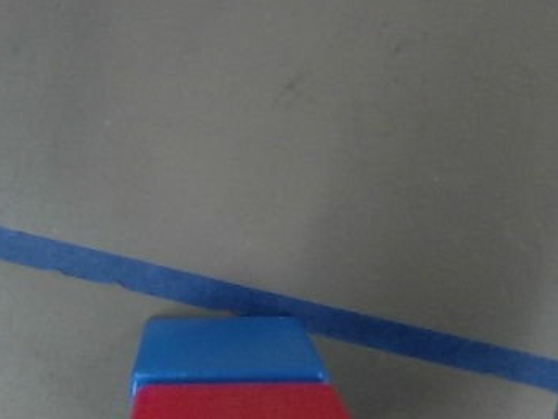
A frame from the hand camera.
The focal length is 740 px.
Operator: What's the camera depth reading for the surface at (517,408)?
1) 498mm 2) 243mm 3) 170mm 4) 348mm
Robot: 2
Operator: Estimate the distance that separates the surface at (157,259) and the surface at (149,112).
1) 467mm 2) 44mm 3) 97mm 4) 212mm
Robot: 2
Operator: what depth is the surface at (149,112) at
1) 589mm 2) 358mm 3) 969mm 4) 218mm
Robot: 4
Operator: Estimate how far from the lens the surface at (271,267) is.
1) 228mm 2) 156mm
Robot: 1
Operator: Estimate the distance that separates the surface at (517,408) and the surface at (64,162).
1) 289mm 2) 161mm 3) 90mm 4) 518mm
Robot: 2
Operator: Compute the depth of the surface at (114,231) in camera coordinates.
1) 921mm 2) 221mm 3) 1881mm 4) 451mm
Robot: 2
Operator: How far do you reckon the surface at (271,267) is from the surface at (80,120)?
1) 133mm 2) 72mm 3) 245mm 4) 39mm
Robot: 2
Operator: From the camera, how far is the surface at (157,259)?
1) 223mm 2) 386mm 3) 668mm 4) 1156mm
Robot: 1
